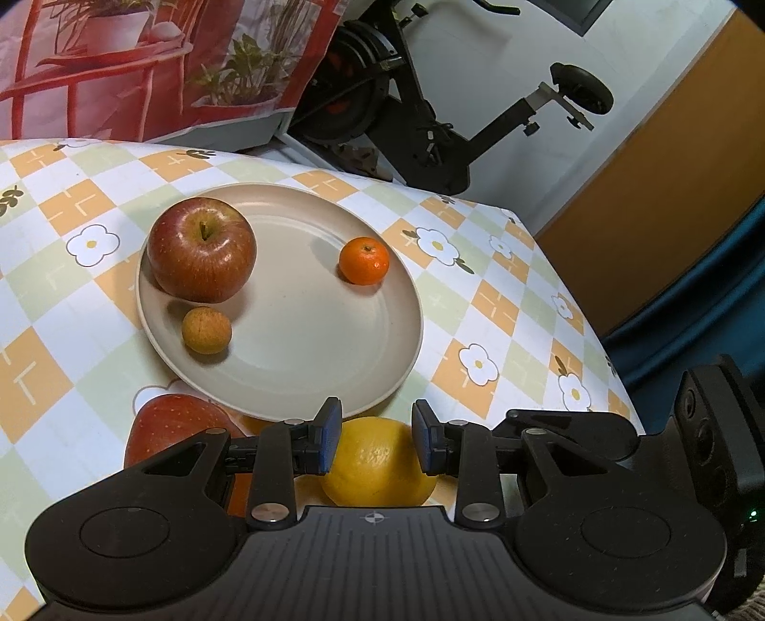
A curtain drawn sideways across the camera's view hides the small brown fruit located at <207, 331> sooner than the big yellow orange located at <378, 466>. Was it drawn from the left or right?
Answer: left
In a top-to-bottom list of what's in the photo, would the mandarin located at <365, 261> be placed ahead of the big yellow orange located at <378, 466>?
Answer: yes
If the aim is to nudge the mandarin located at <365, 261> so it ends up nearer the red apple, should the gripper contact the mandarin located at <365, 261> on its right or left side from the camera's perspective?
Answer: right
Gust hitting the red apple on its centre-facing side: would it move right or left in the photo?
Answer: left
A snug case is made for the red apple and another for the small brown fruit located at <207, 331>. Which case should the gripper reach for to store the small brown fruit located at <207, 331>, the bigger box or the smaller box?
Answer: the smaller box
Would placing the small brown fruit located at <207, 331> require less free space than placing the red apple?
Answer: yes
